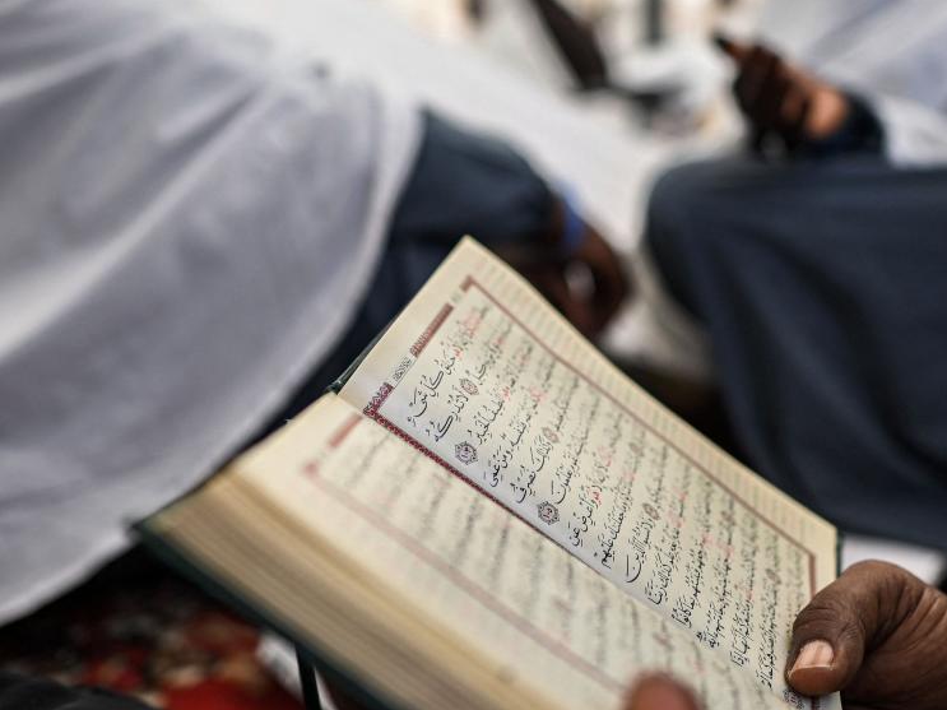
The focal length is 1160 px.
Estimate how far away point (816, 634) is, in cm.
32.7
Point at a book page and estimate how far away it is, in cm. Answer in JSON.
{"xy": [597, 463], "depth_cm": 33.8}
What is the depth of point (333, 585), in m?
0.247
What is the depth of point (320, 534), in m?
0.249
